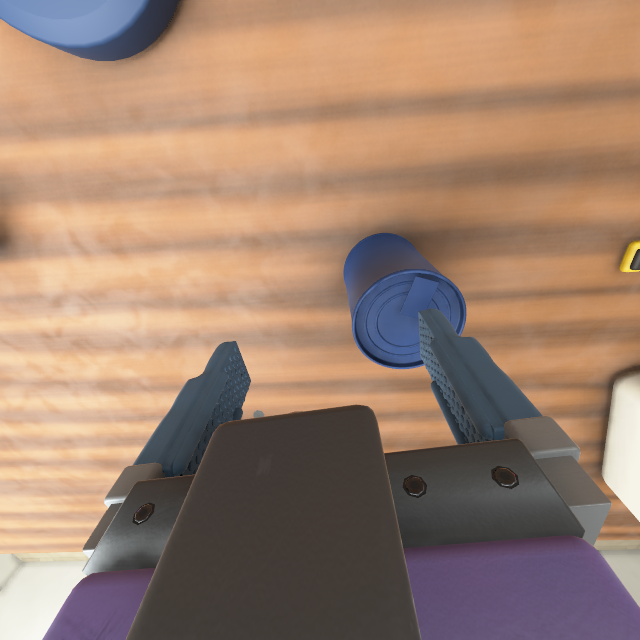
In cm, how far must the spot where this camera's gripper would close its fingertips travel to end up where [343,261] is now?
11.4

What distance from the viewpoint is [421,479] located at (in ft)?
0.202

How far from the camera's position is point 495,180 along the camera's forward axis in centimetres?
21.9

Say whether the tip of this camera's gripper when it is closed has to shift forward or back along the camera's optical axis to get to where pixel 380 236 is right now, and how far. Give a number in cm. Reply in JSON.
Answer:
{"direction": "forward", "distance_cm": 7.4}

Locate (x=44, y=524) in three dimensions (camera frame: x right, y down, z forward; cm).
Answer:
(-42.9, 31.9, 45.6)

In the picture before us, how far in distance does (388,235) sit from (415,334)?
0.307 ft

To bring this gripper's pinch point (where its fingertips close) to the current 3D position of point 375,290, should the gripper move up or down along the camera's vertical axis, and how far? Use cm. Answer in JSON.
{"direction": "up", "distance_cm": 3.2}

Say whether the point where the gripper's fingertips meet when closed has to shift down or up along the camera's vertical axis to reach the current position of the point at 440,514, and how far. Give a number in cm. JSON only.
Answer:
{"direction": "down", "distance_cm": 2.2}

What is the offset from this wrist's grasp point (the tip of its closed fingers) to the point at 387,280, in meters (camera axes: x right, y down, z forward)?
(0.033, -0.037, 0.004)

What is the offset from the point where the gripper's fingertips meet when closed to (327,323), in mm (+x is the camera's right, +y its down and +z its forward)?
(2, -12, 122)

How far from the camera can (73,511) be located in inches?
17.24

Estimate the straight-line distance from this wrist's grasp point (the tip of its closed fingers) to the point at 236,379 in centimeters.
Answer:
5.0

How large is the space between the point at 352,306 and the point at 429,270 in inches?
1.93

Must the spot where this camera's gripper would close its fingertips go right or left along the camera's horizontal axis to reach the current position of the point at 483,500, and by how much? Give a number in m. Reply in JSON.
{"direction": "right", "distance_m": 0.026}

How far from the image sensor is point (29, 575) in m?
2.080

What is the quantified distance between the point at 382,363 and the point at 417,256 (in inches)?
2.81

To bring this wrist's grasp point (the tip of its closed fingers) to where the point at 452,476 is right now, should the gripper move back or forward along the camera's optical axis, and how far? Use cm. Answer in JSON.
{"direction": "back", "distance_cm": 9.7}

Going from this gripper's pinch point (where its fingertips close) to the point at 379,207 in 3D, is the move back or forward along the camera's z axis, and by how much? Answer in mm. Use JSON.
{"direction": "forward", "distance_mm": 72}

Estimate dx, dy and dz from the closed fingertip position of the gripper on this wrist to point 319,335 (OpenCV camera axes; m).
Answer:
(-0.005, 0.000, 0.128)

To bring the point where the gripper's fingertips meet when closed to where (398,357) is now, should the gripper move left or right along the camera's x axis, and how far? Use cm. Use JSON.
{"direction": "right", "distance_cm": 4.5}
